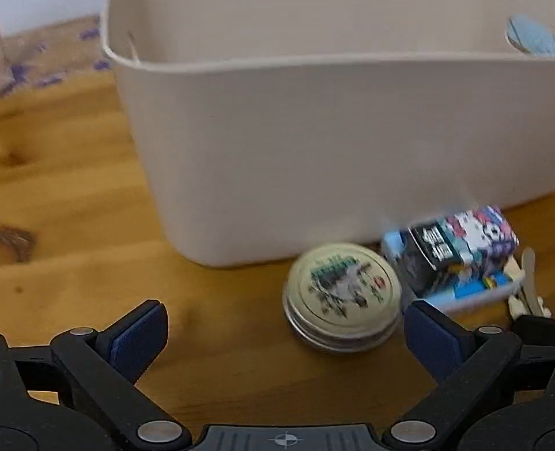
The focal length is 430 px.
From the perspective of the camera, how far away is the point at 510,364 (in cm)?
8.1

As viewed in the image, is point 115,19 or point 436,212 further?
point 436,212

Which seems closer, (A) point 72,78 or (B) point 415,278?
(B) point 415,278

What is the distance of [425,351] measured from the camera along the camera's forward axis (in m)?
0.12

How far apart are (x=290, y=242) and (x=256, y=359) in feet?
0.18

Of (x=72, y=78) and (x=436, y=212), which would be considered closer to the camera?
(x=436, y=212)

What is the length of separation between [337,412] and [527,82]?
0.520ft

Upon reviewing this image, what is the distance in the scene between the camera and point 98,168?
271mm

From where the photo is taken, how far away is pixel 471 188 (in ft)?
0.65

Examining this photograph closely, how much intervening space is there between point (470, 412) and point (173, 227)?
0.15 metres

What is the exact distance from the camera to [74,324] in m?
0.19

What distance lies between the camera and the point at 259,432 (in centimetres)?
6.3

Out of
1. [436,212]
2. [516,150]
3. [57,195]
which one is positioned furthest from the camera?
[57,195]

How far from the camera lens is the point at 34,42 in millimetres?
435

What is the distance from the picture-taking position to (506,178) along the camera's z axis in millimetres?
204

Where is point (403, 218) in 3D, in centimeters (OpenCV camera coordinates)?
(6.2, -0.3, 20.5)

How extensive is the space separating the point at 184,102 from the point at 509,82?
0.12 metres

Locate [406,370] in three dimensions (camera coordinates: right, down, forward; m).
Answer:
(0.057, 0.066, 0.179)

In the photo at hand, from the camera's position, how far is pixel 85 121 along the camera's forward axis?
0.31 m

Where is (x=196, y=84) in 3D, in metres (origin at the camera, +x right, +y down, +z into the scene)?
(-0.025, -0.043, 0.124)

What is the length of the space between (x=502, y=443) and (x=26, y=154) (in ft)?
1.09

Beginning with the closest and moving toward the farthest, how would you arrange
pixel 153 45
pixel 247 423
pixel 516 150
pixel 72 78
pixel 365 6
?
1. pixel 247 423
2. pixel 516 150
3. pixel 153 45
4. pixel 365 6
5. pixel 72 78
